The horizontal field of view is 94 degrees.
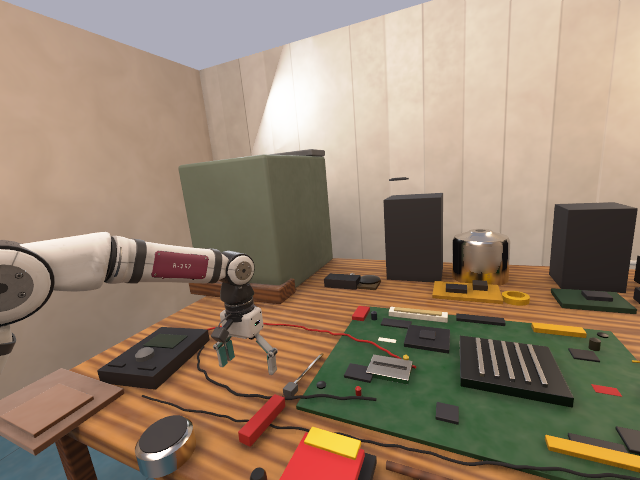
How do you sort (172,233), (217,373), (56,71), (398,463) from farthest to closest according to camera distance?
(172,233), (56,71), (217,373), (398,463)

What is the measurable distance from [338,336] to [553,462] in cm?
66.8

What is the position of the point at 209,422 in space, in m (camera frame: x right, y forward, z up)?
(-0.286, 0.774, -0.472)

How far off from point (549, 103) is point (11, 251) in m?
2.913

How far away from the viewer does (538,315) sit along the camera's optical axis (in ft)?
3.763

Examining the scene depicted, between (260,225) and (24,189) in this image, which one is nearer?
(260,225)

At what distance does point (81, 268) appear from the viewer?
16.73 inches

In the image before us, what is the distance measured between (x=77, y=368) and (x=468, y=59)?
3003 millimetres

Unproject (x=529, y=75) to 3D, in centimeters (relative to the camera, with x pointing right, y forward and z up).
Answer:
(153.0, 218.7, 120.2)

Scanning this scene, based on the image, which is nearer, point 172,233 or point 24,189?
point 24,189

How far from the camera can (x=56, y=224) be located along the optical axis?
2144 millimetres

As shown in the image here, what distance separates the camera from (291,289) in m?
1.537

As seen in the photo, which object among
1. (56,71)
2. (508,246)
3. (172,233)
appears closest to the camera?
(508,246)

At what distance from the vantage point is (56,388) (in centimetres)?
91.8

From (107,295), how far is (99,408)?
196.9cm

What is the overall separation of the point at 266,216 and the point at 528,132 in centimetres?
213.7

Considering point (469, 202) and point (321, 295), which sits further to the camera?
point (469, 202)

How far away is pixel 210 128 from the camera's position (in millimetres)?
3432

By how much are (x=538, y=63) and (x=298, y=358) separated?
260.4 centimetres

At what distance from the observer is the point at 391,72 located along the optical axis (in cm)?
254.7

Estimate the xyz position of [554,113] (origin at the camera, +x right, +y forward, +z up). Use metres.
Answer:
(1.707, 2.180, 0.921)

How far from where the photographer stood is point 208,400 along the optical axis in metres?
0.853

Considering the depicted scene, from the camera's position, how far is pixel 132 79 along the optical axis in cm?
263.6
